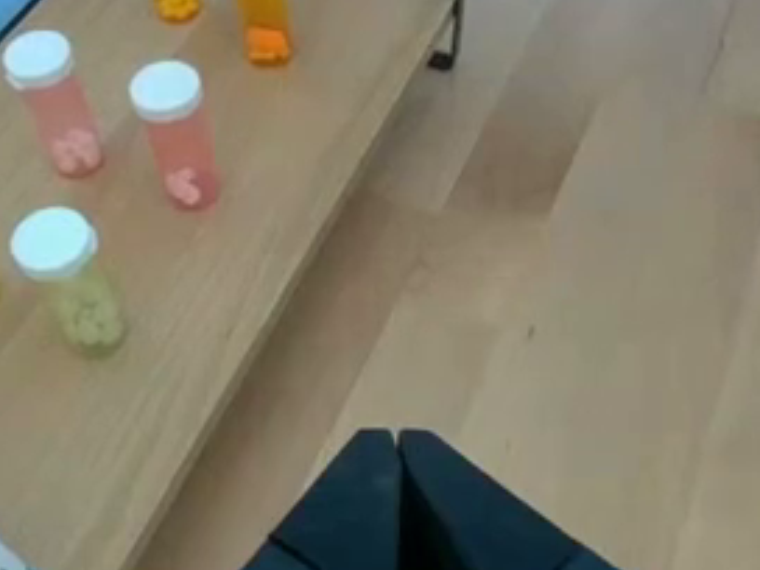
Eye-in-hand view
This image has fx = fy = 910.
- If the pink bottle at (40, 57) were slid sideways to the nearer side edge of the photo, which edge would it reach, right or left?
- Left.
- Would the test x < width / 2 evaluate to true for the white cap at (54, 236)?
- Yes.
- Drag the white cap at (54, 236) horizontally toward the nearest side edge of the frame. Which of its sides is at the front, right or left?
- Left.
